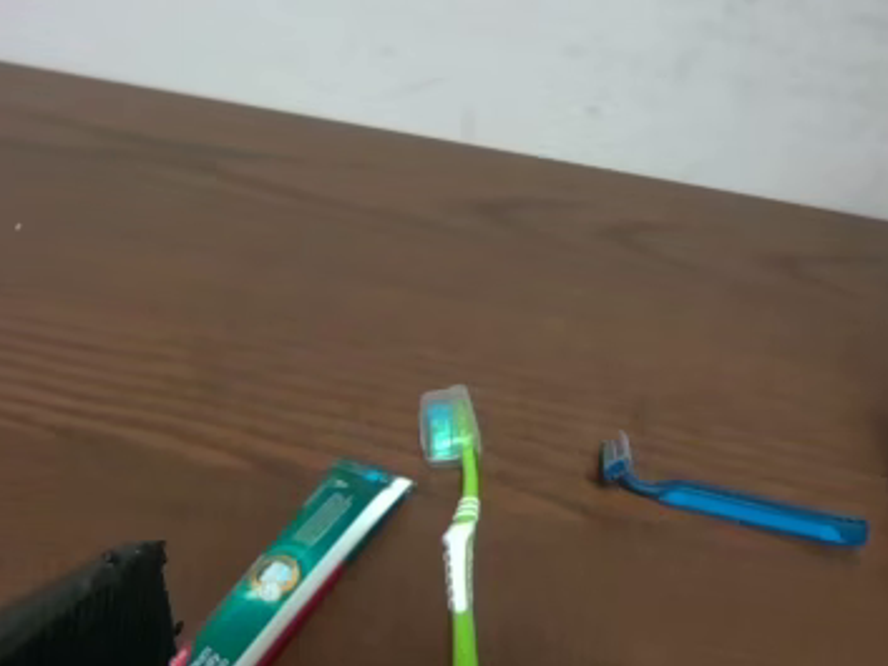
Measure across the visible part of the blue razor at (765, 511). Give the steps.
Actual span ≈ 10.9 cm
Edges: (602, 453), (858, 545)
Apparent span = √((858 - 602)² + (545 - 453)²) = 272 px
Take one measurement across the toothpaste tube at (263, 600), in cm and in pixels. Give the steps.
Actual span ≈ 2.2 cm
Edges: (240, 582), (296, 625)
Apparent span = √((296 - 240)² + (625 - 582)²) = 71 px
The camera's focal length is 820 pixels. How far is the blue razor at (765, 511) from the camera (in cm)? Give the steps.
Depth = focal length × actual span / apparent span = 820 × 10.9 / 272 = 32.9 cm
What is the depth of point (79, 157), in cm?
49.5
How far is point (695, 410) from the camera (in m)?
0.392
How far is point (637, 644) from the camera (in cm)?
28.0
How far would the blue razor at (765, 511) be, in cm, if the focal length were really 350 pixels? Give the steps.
Depth = focal length × actual span / apparent span = 350 × 10.9 / 272 = 14.0 cm
